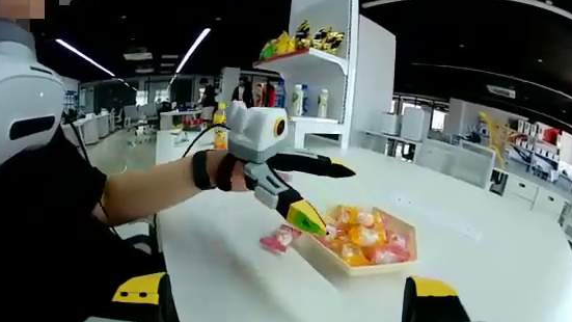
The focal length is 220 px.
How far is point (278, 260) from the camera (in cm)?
31.7
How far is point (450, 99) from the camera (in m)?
5.059
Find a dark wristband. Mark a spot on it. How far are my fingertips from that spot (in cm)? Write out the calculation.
Where the fingertips would meet: at (303, 263), depth ~ 12.8 cm
Dark wristband: at (198, 163), depth ~ 32.9 cm
Ahead = object depth - fingertip depth = 32.9 - 12.8 = 20.1 cm
Right of the fingertips ~ -14.9 cm
Down from the fingertips ~ -7.2 cm
Total distance = sqrt(ahead**2 + right**2 + down**2) = sqrt(20.1**2 + (-14.9)**2 + (-7.2)**2) = 26.0 cm
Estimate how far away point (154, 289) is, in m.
0.077
